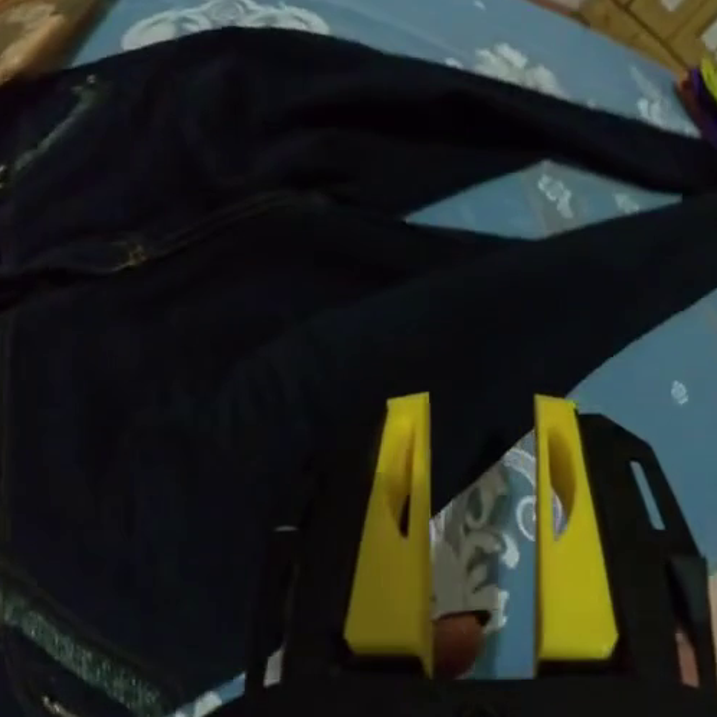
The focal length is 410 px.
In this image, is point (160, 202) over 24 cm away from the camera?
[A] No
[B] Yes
B
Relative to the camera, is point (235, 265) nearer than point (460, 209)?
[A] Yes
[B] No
A
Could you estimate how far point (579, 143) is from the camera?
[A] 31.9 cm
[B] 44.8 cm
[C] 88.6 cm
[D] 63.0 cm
B
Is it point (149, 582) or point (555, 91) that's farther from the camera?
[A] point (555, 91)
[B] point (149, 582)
A
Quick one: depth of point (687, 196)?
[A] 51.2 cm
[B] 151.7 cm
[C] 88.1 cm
A
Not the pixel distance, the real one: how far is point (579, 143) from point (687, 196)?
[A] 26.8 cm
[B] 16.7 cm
A
